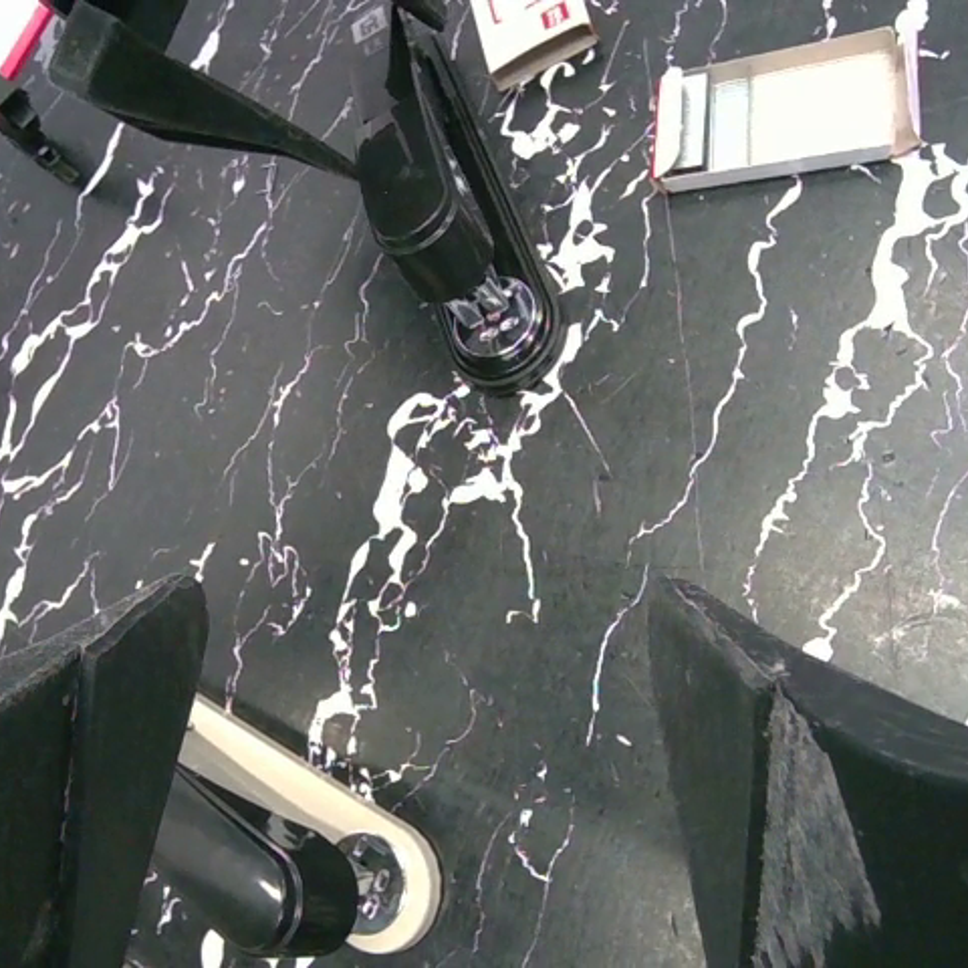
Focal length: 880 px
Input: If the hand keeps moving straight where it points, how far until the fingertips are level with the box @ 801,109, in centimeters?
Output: The box @ 801,109 is 17.5 centimeters ahead.
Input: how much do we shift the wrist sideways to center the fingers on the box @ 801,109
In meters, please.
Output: 0.112 meters right or so.
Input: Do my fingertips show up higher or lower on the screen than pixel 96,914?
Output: The fingertips are higher in the photo.
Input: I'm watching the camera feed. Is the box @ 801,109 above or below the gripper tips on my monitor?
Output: In the photo, the box @ 801,109 is above the gripper tips.
